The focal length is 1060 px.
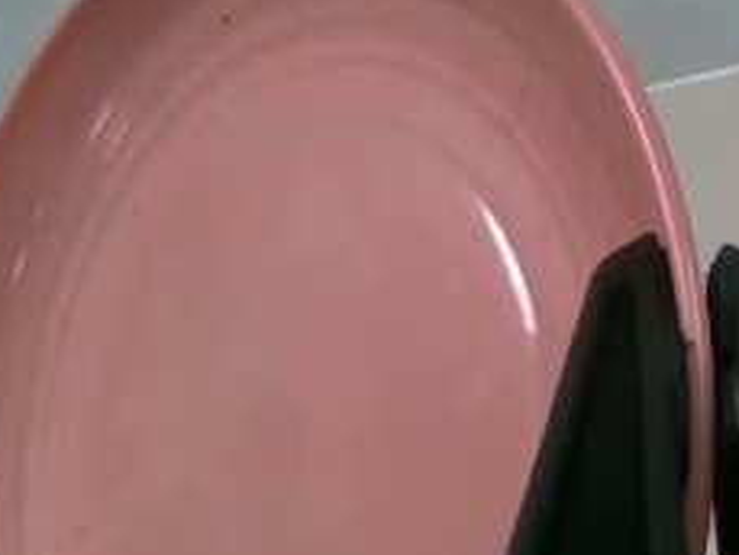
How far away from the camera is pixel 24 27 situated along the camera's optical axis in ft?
2.924

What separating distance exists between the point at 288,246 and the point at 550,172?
0.055 meters

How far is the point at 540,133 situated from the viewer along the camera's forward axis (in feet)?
0.484

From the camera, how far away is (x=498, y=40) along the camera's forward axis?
153 millimetres

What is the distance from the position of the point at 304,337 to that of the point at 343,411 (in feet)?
0.051

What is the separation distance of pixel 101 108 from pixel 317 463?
3.36 inches

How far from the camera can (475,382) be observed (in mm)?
152

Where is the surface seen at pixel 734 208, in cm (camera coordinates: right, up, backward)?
(18.7, 3.7, -52.5)

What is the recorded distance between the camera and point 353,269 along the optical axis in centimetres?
17.3

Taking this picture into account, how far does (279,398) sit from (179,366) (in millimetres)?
26

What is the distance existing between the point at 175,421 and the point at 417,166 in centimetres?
6.6

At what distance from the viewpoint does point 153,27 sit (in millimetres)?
205

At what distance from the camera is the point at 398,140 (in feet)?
0.557

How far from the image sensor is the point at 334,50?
0.591 feet

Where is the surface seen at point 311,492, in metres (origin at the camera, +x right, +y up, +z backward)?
(-0.009, -0.034, -0.171)

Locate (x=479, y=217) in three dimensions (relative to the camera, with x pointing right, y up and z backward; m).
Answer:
(0.016, 0.009, -0.156)

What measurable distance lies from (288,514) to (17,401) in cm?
7.2

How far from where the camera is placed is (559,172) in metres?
0.144
